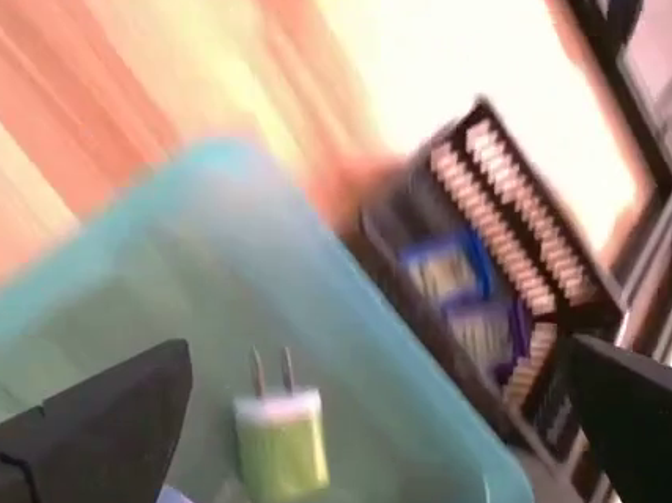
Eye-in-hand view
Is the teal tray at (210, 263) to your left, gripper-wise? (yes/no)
yes
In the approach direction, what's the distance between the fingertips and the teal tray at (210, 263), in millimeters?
100
